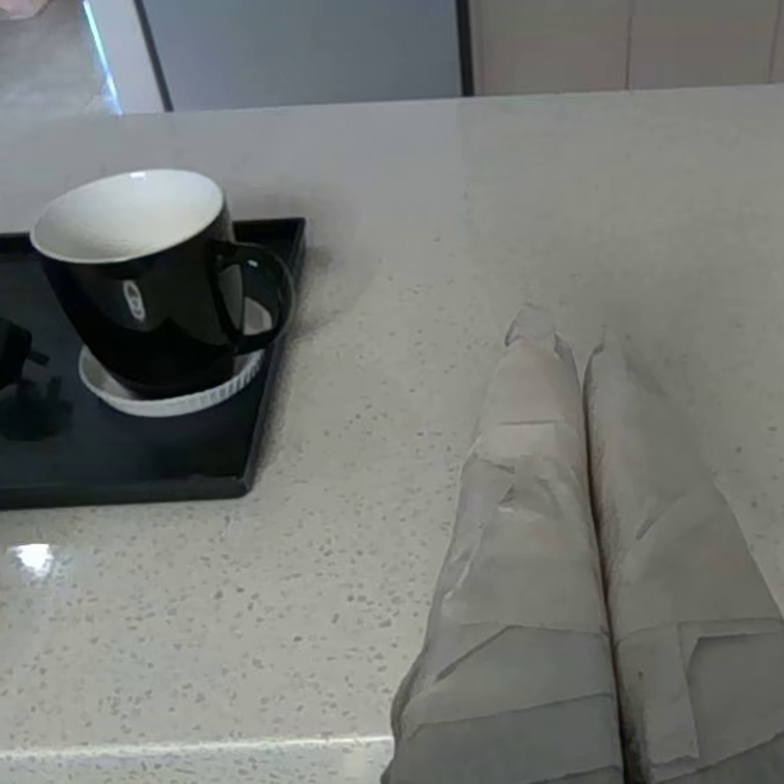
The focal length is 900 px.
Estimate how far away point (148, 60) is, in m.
1.593
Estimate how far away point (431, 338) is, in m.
0.485
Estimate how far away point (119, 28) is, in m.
1.541
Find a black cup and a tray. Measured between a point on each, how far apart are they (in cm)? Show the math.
Black cup: at (147, 278), depth ≈ 40.2 cm
Tray: at (116, 459), depth ≈ 42.2 cm
Difference in the image plane ≈ 8.5 cm
Depth difference = 42.2 − 40.2 = 2.0 cm
Distance = √(difference in the image plane² + depth difference²) = √(8.5² + 2.0²) = 8.7 cm
